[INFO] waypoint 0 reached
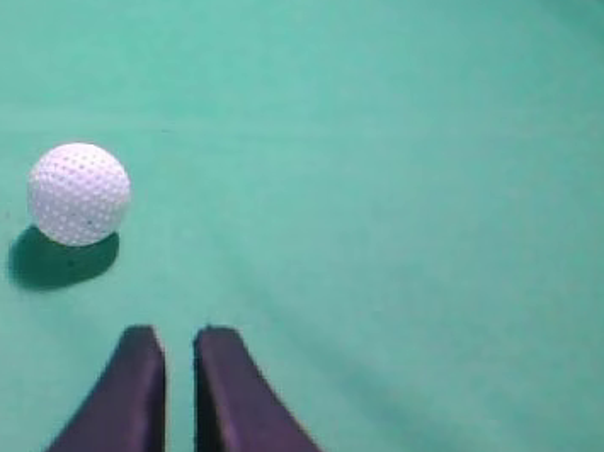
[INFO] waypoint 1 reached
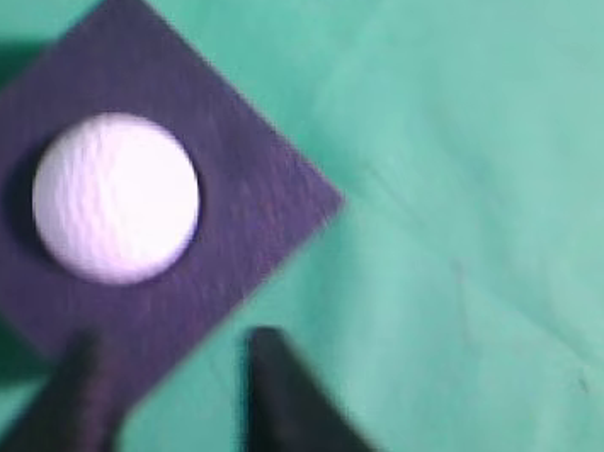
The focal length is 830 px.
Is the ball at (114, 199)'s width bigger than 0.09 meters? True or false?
False
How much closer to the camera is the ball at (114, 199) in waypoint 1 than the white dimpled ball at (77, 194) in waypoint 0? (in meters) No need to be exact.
0.12 meters
